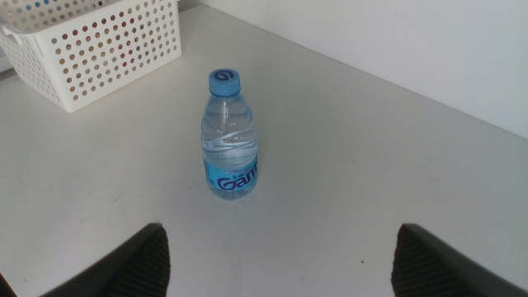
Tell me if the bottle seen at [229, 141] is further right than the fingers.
No
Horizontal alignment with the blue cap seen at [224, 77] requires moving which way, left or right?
left
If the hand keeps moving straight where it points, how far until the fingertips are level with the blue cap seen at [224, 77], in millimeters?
269
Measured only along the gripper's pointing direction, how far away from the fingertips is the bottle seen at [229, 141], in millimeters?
277
